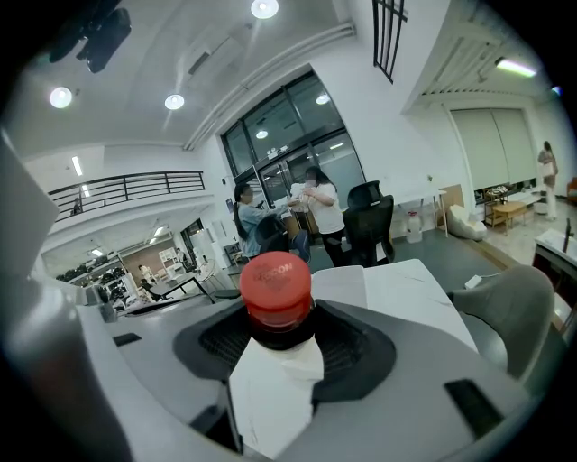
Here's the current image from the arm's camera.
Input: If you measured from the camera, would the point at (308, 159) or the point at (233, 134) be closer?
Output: the point at (308, 159)
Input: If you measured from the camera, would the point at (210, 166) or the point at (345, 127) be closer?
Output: the point at (345, 127)
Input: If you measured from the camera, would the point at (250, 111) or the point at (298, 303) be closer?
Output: the point at (298, 303)
